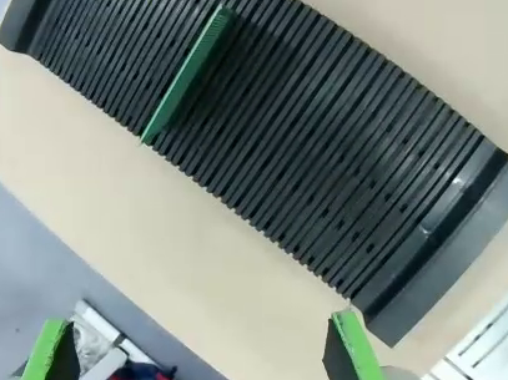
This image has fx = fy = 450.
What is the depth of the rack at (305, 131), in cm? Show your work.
True size ≈ 17.9 cm
Edge pixels: (192, 179), (321, 14)
Size in the image = √((321 − 192)² + (179 − 14)²) = 209 px
Distance from the camera = focal length × true size ÷ size in the image = 450 × 17.9 ÷ 209 = 38.5 cm
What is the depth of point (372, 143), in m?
0.33
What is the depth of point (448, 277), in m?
0.31
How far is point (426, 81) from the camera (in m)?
0.33
